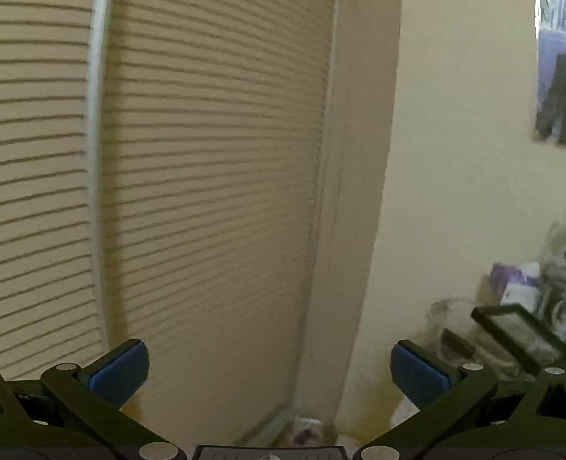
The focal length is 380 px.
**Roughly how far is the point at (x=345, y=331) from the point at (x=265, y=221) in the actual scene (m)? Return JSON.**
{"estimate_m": 0.495}

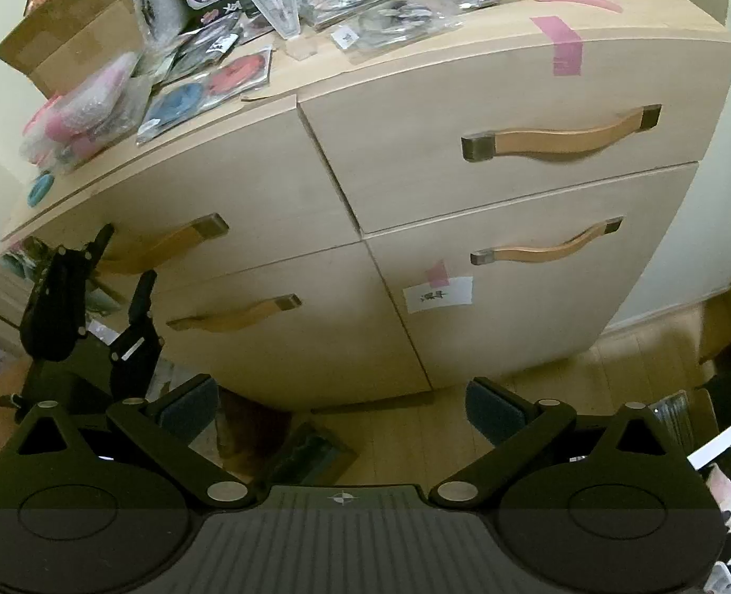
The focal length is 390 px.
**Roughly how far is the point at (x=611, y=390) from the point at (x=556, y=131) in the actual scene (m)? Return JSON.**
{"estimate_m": 0.810}

